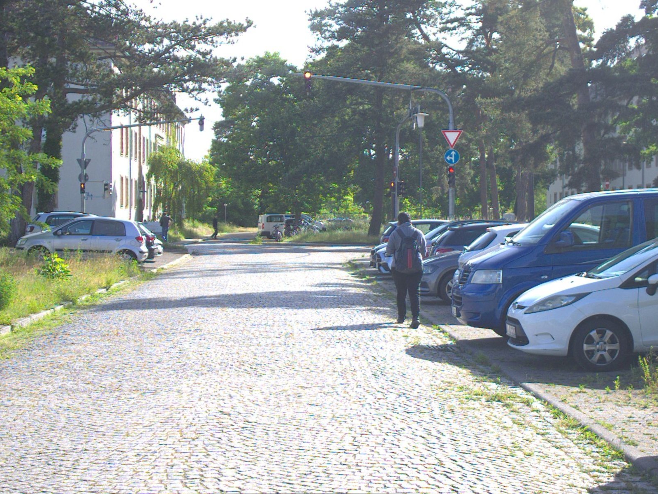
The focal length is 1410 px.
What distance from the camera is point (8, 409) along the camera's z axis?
11.3 metres

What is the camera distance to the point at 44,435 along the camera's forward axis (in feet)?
32.4

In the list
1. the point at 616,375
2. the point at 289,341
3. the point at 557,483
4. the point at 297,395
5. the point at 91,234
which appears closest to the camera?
the point at 557,483

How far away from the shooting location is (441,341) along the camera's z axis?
738 inches

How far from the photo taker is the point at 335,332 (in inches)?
736

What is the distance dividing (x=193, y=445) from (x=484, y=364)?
719cm

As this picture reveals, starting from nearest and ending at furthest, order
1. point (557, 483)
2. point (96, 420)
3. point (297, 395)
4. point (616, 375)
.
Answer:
point (557, 483) < point (96, 420) < point (297, 395) < point (616, 375)

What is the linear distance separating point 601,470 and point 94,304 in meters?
17.0

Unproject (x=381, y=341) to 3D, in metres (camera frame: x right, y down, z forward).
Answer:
(0.67, 1.20, 17.97)

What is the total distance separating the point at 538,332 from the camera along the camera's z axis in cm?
1503

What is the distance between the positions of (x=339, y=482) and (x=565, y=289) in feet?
25.3

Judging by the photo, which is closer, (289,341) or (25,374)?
(25,374)

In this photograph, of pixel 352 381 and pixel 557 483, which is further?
pixel 352 381

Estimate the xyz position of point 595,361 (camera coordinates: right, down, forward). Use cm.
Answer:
(278, 118, 1474)

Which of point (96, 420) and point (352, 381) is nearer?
point (96, 420)

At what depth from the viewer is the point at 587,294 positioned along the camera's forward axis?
1490 cm

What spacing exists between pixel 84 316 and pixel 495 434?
508 inches

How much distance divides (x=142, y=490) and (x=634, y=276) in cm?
835

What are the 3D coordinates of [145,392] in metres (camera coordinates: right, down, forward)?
(-1.59, 1.25, 12.19)

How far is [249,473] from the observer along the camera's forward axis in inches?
327

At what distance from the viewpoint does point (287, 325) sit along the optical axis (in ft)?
64.6

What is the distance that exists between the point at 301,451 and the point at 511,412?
11.0 feet

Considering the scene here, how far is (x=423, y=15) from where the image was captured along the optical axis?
260ft
